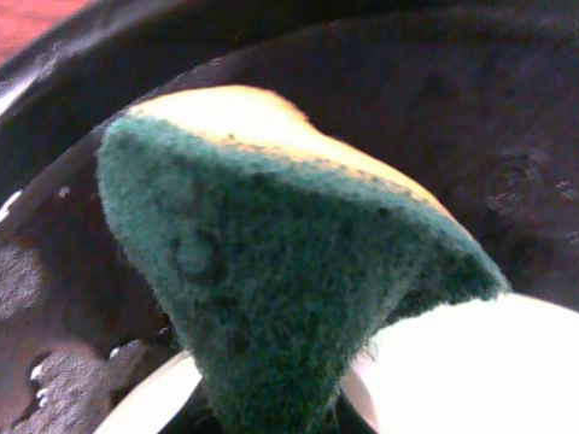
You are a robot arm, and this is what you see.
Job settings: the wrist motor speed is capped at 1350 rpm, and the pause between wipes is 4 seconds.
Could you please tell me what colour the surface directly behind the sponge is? The surface behind the sponge is a very dark, nearly black colour.
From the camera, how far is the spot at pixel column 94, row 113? 9.5 cm
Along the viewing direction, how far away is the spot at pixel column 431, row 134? 10.4 cm
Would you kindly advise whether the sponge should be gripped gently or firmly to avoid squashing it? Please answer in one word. Gently.
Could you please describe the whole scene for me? A two-layered sponge, green on one side and pale yellow-orange on the other, is bent in the middle of the view. Behind it is a dark, shiny surface with wet-looking patches, and pale rounded shapes show along the bottom. A bit of reddish surface is visible in the top left corner.
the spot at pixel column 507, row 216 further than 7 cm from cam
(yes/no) yes
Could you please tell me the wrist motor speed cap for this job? The wrist motor speed is capped at 1350 rpm.
